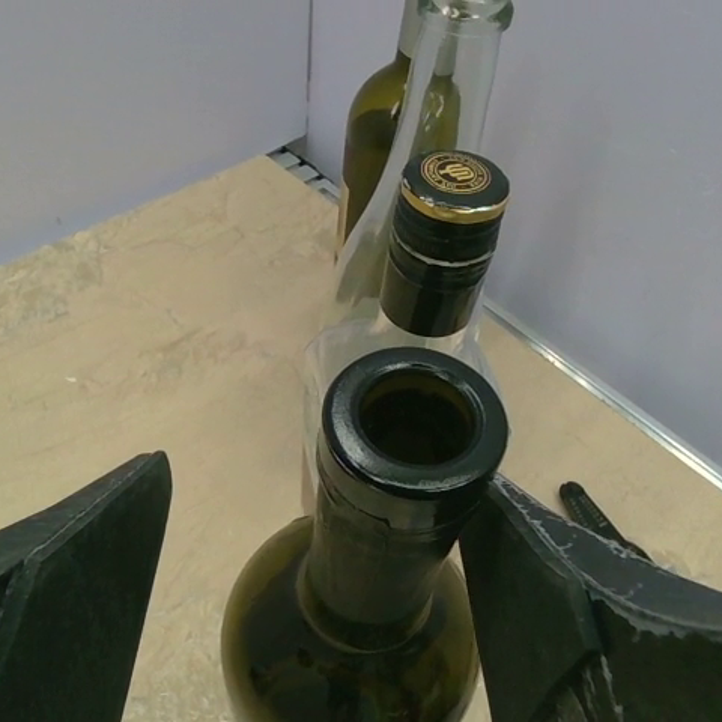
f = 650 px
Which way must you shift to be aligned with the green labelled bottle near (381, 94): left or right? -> right
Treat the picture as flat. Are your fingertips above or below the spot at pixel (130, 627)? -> above
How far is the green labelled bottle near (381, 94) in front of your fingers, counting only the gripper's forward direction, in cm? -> 25.8
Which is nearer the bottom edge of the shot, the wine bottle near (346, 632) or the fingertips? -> the wine bottle near (346, 632)
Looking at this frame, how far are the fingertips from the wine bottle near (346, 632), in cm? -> 3.7
